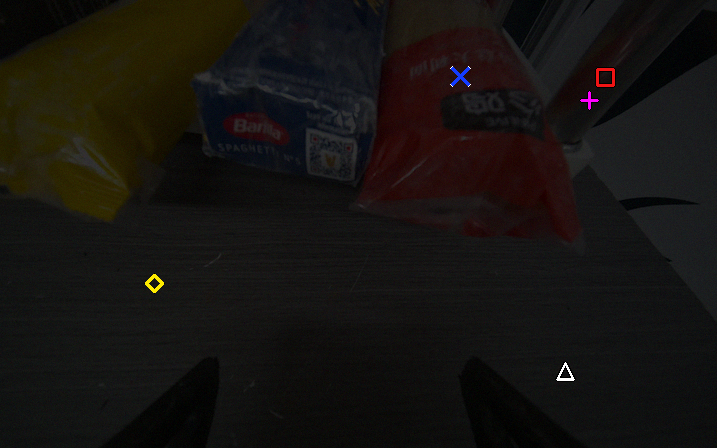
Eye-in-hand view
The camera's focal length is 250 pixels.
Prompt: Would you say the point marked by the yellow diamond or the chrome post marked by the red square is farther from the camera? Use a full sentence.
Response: When the point marked by the yellow diamond and the chrome post marked by the red square are compared by camera distance, the farther is the point marked by the yellow diamond.

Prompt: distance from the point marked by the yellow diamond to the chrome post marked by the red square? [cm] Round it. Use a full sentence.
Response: The distance separating the point marked by the yellow diamond and the chrome post marked by the red square is roughly 25 cm.

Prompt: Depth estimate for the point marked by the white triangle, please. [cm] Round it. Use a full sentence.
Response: The depth at the point marked by the white triangle is 14 cm.

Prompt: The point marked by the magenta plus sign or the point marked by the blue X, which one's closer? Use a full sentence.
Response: Weighing the point marked by the blue X against the point marked by the magenta plus sign for camera distance, the nearer is the point marked by the blue X.

